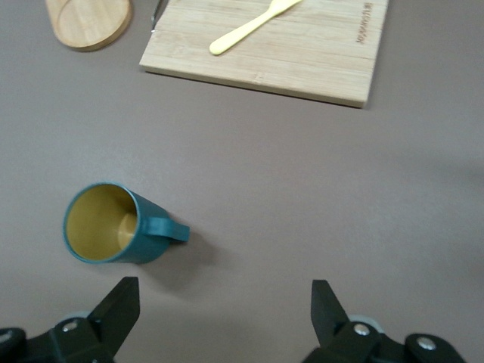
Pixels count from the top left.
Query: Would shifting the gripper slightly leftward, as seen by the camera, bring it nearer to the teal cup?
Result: yes
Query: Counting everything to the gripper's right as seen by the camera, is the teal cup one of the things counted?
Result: no
